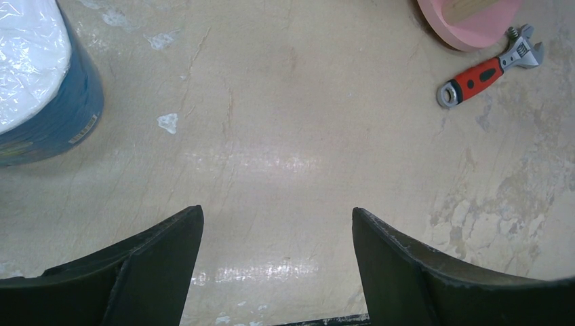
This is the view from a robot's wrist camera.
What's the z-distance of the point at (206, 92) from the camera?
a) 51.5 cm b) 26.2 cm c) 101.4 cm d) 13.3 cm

b) 26.2 cm

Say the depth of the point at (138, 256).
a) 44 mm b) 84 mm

b) 84 mm

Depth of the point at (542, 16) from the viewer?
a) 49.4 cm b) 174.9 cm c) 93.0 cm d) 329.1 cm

a) 49.4 cm

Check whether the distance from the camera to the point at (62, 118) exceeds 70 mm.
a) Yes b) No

a) Yes

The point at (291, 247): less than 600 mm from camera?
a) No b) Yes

b) Yes

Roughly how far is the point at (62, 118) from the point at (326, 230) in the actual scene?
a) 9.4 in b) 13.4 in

a) 9.4 in

